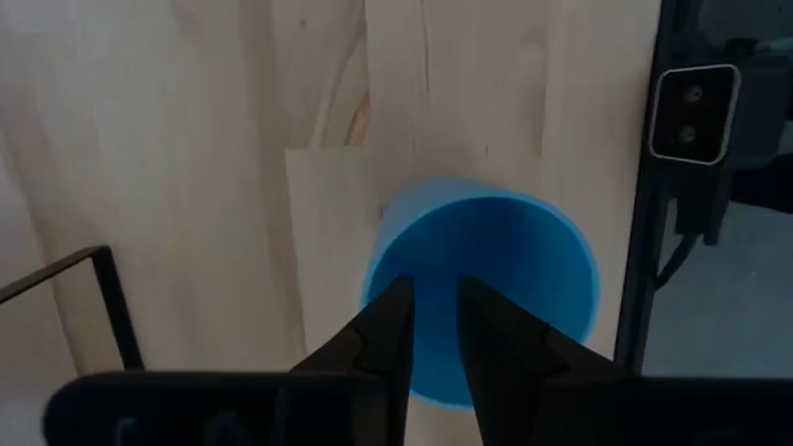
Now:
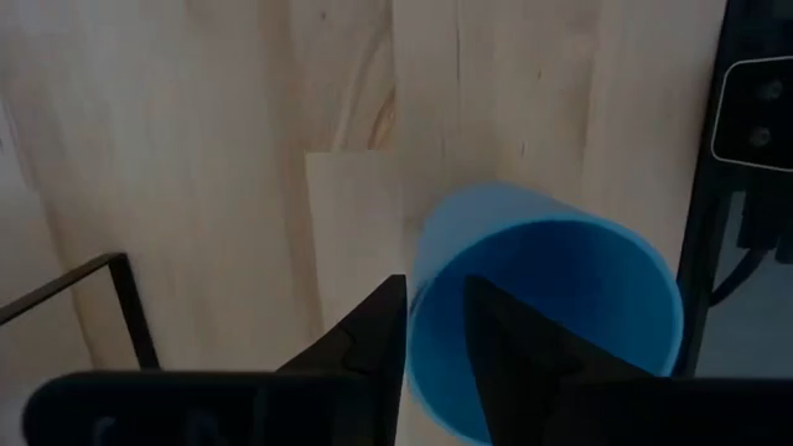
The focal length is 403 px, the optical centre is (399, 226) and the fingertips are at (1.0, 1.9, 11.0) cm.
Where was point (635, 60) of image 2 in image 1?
[583, 68]
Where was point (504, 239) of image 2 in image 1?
[457, 219]
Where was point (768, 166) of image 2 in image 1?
[693, 160]
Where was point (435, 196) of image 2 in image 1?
[405, 189]
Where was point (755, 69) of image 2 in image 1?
[680, 77]
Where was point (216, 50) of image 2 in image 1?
[203, 52]
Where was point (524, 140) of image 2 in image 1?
[487, 142]
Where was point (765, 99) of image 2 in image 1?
[689, 102]
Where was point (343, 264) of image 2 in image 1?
[320, 255]
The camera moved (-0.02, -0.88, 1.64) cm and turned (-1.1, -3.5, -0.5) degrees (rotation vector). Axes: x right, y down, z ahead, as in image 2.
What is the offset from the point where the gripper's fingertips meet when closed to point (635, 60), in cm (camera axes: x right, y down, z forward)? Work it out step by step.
Match in image 1: (583, 68)
Lens distortion: small
Corrected for the turn = (583, 68) rotated by (1.1, 3.5, 0.5) degrees = (617, 56)
Shift in x = 617 - 635 = -18 px
Pixels from centre = 617 - 399 = 218 px
Depth = (focal length * move right - pixels from centre * move ahead) / shift = (403 * (-0.02) - 218 * 1.64) / (-18) = (-8.06 - 357.52) / (-18) = -365.58 / (-18) = 20.3 cm
Right of the camera ≈ 12.0 cm
Down from the camera ≈ -8.5 cm
Offset = (right, down, depth) - fingertips = (12.0, -8.5, 20.3) - (1.0, 1.9, 11.0) = (11.0, -10.4, 9.3) cm
If I closed now, would that point be between the fingertips? no
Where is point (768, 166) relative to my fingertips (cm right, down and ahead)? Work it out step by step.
Match in image 1: (693, 160)
Lens distortion: small
Corrected for the turn = (693, 160) rotated by (1.1, 3.5, 0.5) degrees = (734, 151)
Shift in x = 734 - 768 = -34 px
Pixels from centre = 734 - 399 = 335 px
Depth = (focal length * move right - pixels from centre * move ahead) / shift = (403 * (-0.02) - 335 * 1.64) / (-34) = (-8.06 - 549.4) / (-34) = -557.46 / (-34) = 16.4 cm
Right of the camera ≈ 15.3 cm
Down from the camera ≈ -2.5 cm
Offset = (right, down, depth) - fingertips = (15.3, -2.5, 16.4) - (1.0, 1.9, 11.0) = (14.3, -4.4, 5.4) cm
If I closed now, would that point be between the fingertips? no
